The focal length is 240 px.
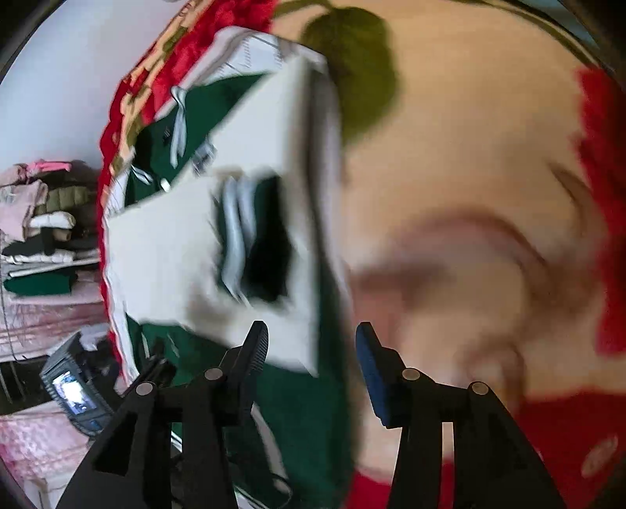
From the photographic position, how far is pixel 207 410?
0.056 metres

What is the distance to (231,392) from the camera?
0.069 m

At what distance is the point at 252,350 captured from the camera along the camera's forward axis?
0.093 meters

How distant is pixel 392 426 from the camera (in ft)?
0.206

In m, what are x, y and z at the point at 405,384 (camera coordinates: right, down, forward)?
(0.032, 0.040, 0.069)

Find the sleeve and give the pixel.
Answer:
[164,255]

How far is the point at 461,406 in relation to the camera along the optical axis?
5.8cm

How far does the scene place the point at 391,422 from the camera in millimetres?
63

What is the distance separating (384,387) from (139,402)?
0.271 feet

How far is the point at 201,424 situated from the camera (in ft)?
0.168

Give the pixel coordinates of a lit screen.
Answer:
(74, 392)

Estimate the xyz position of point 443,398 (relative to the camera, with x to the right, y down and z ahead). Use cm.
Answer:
(4.4, 4.5, 6.2)

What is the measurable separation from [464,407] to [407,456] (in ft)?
0.102

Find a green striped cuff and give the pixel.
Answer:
(254, 243)

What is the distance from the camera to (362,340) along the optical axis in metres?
0.099
